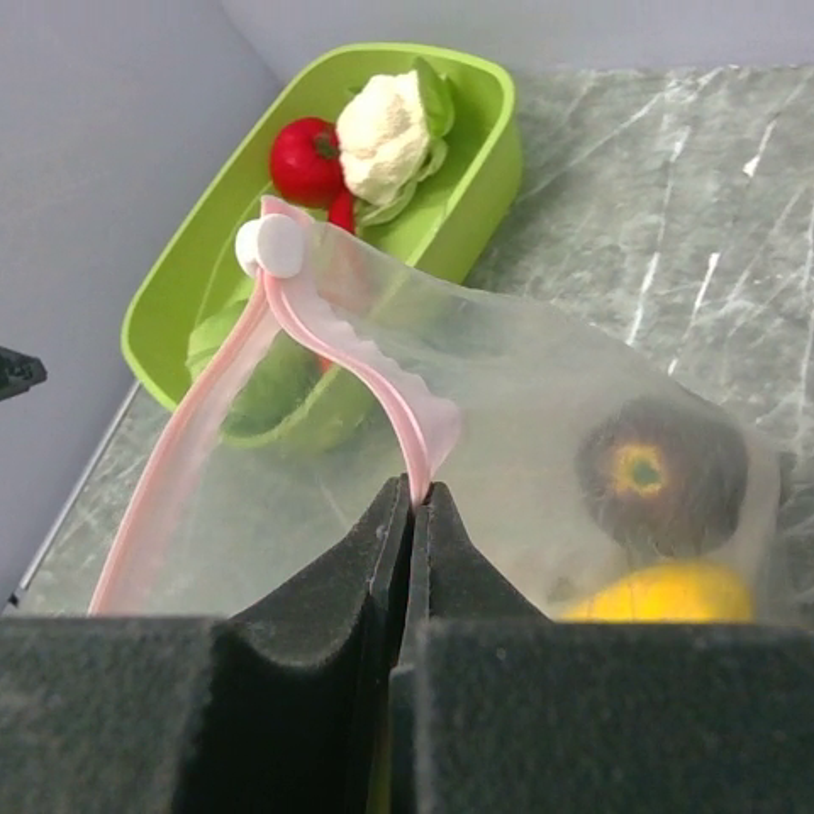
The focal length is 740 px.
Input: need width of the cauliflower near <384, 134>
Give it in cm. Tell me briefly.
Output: The span of the cauliflower near <384, 134> from edge to edge is 7.7 cm.
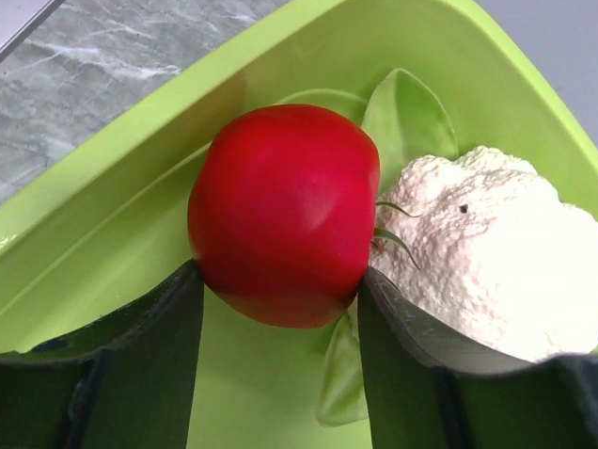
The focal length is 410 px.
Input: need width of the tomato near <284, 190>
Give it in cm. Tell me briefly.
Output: The span of the tomato near <284, 190> from edge to edge is 5.9 cm.
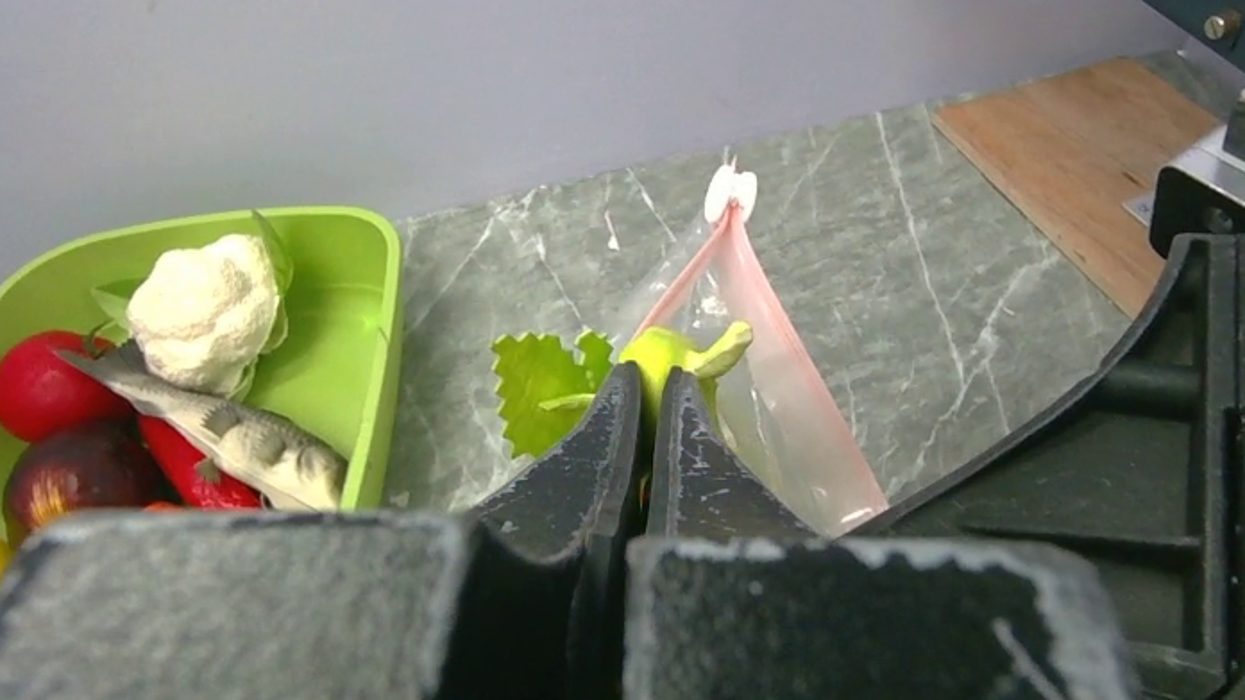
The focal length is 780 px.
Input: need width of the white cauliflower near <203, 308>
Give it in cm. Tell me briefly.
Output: The span of the white cauliflower near <203, 308> from edge to edge is 9.1 cm.
